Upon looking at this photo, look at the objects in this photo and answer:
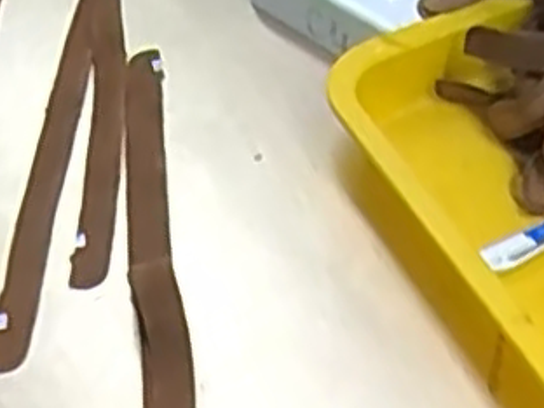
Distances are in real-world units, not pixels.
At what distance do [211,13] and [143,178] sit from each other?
0.139 m

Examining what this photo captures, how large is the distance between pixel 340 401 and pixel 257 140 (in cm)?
15.6

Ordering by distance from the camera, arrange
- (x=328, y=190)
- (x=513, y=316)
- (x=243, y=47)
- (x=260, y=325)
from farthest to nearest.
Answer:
(x=243, y=47)
(x=328, y=190)
(x=260, y=325)
(x=513, y=316)

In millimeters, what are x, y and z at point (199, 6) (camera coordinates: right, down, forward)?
(-43, -117, 626)

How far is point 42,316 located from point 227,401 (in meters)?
0.098

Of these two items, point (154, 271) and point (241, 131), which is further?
point (241, 131)

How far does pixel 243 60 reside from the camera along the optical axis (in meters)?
0.595

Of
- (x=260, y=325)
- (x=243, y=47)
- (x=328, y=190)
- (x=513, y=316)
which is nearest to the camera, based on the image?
(x=513, y=316)

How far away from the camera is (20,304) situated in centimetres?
48.1

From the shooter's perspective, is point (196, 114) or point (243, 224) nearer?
point (243, 224)

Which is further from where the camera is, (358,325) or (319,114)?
(319,114)

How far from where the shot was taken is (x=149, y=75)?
58.1 cm

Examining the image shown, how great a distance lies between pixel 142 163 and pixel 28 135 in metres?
0.066

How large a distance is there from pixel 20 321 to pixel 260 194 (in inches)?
5.24

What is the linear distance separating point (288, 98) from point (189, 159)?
2.68 inches

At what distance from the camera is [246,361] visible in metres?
0.458

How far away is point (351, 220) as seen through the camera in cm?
51.5

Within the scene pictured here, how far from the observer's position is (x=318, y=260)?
498mm

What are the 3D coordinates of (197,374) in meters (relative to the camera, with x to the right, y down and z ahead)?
(-0.032, 0.074, 0.453)

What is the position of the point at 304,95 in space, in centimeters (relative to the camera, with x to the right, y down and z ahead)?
(1.7, -5.9, 57.1)

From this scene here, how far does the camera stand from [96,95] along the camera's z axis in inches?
22.37

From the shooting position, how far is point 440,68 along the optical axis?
55.0cm

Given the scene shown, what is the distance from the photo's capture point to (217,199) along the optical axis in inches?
20.48
